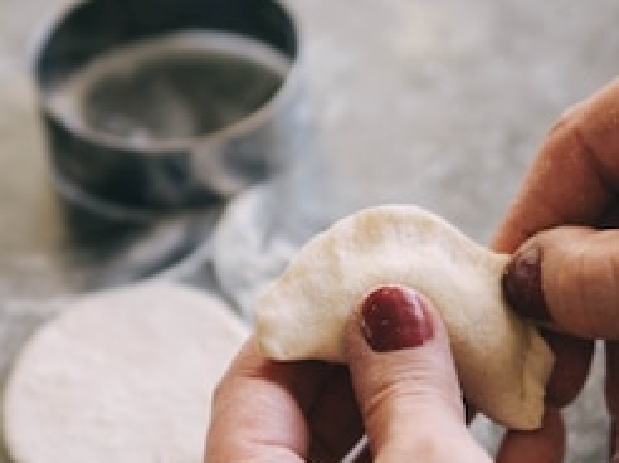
how far away is the metal round cookie cutter from the camera in this shot
a: 42 centimetres
b: 68 centimetres
b: 68 centimetres

In the actual world, the raw dumpling at (436, 275) is how far from the metal round cookie cutter at (169, 94)?
a: 37 centimetres
b: 137 centimetres
c: 19 centimetres
d: 71 centimetres
c: 19 centimetres

